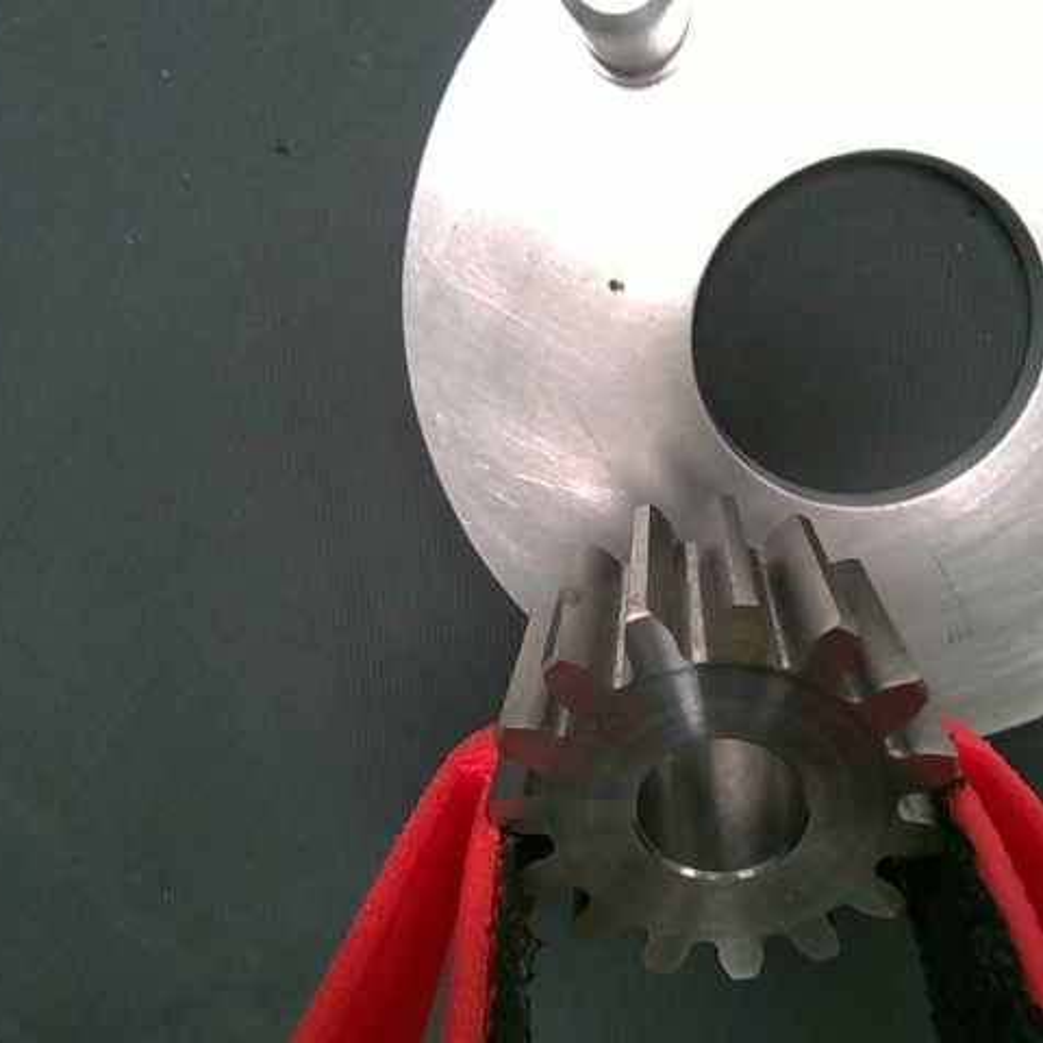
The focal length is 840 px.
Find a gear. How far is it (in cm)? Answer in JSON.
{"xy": [722, 739], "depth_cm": 7.7}
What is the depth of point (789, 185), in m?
0.118
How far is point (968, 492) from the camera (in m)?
0.125
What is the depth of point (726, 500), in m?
0.102
